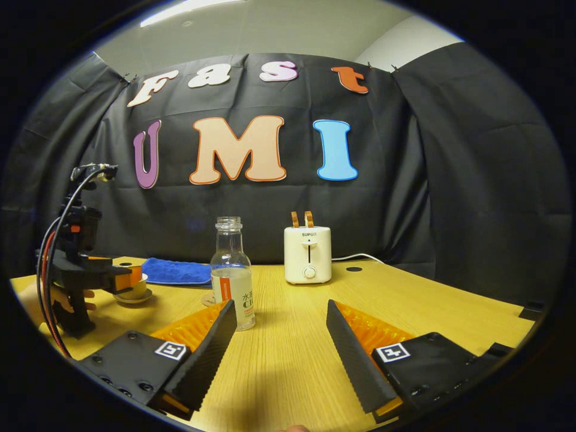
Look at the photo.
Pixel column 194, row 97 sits 681 millimetres from the camera.
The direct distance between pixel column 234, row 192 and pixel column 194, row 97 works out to 616 millimetres.
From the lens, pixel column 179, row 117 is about 671 millimetres away.
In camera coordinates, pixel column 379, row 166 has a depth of 721 millimetres.
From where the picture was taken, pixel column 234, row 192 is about 701 millimetres away.
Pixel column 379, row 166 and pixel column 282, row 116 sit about 478 millimetres from each other.
